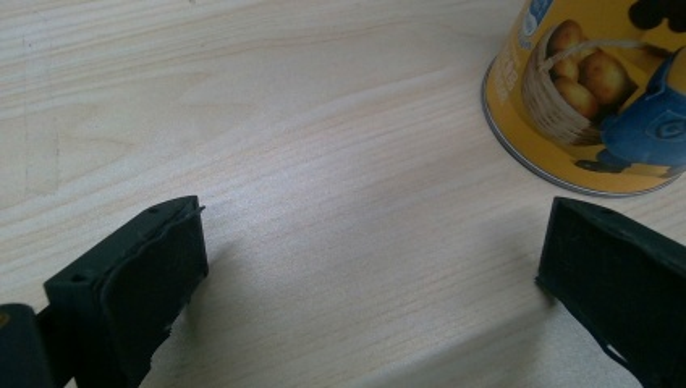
The distance from the camera to the point at (489,188) is 11 cm.
distance from the point at (180,236) to the yellow can at pixel (591,89) is roughly 10 cm
From the viewpoint of this photo, the yellow can at pixel (591,89) is 9 cm away.
The point at (101,340) sits 5 cm from the camera.
The point at (581,115) lies at a distance from the point at (185,122) of about 12 cm.
